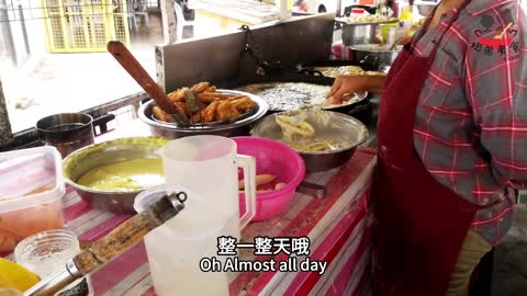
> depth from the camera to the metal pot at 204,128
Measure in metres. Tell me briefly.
1.86 m, roughly.
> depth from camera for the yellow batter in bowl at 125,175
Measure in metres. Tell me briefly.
1.70 m from the camera.
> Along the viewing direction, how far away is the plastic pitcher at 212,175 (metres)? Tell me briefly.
Depth: 1.35 m.
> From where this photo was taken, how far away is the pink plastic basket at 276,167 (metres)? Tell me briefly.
Maybe 1.76 m.
